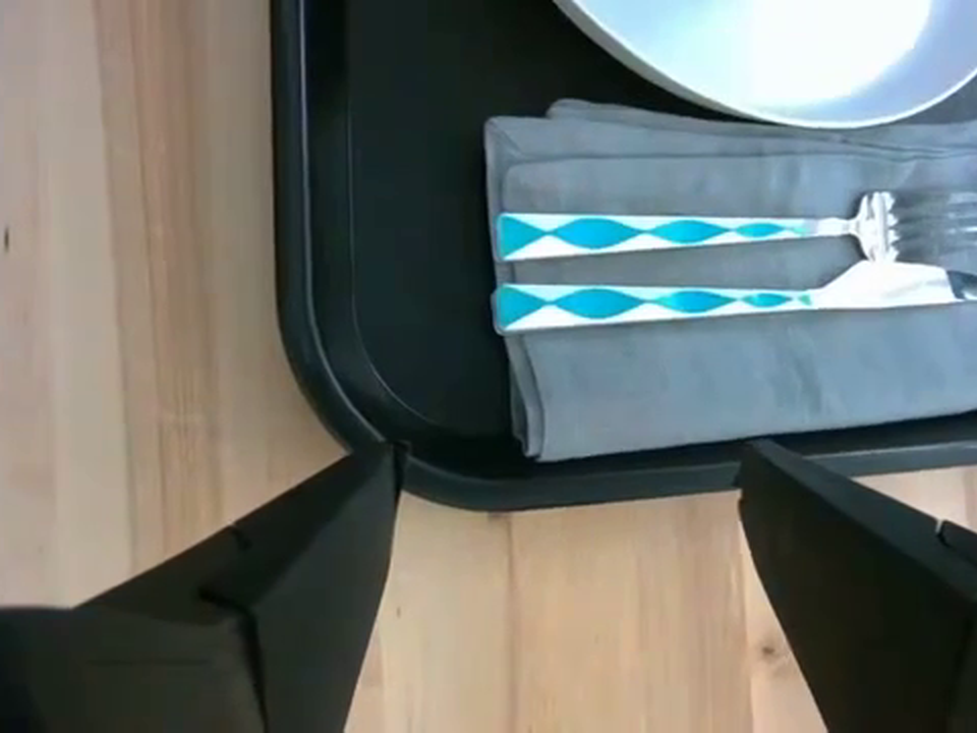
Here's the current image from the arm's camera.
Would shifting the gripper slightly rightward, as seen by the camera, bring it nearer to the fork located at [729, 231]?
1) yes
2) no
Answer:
1
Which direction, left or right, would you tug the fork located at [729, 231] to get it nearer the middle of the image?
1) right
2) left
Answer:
2
